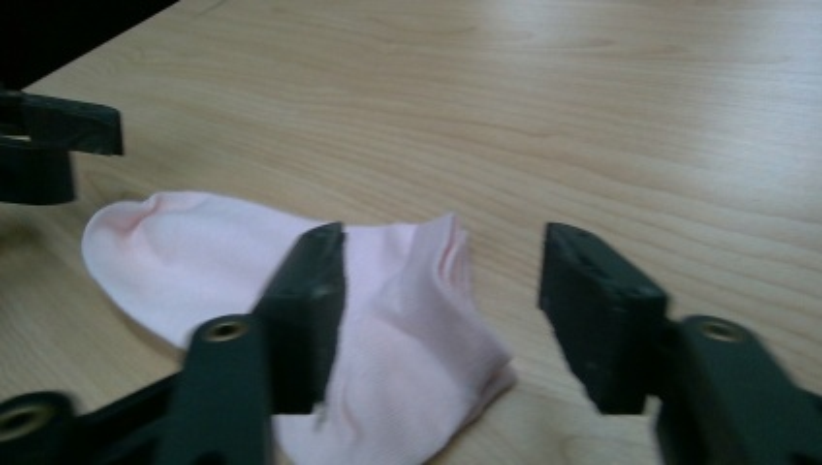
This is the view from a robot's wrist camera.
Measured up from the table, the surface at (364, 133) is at zero centimetres.
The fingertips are five centimetres off the table.
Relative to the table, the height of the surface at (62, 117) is six centimetres.
